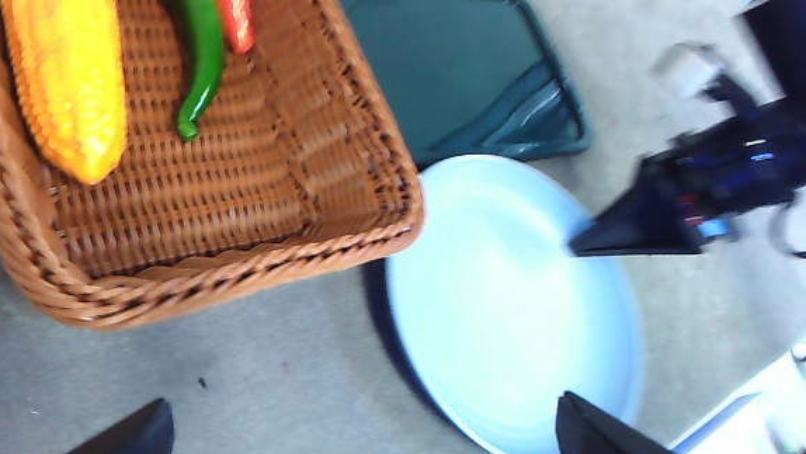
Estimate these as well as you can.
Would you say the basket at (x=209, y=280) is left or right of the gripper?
Left.

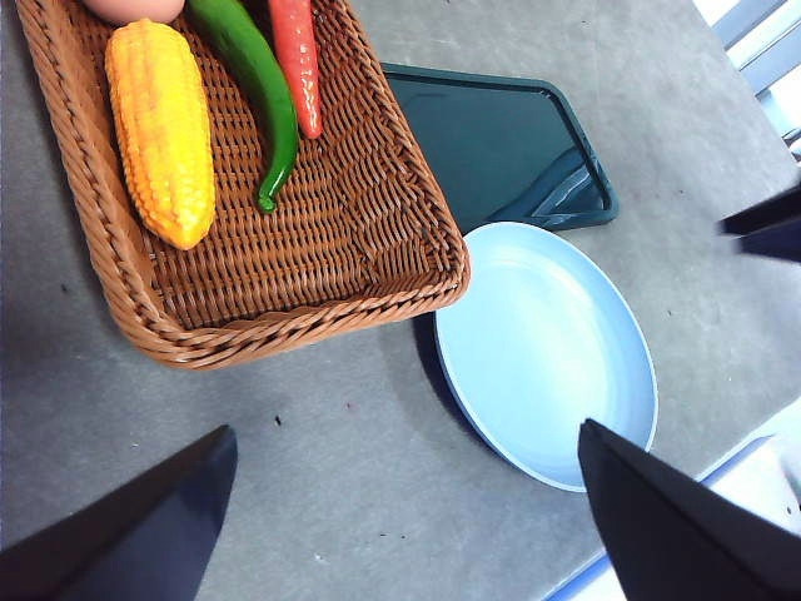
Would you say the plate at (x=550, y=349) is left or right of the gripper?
Right.

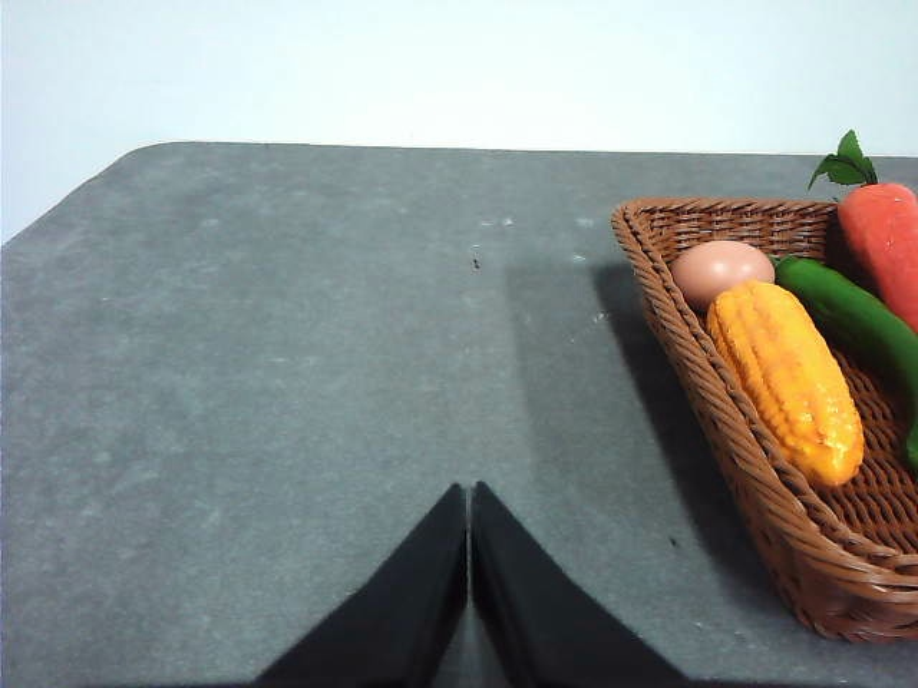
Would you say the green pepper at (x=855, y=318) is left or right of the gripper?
Right.

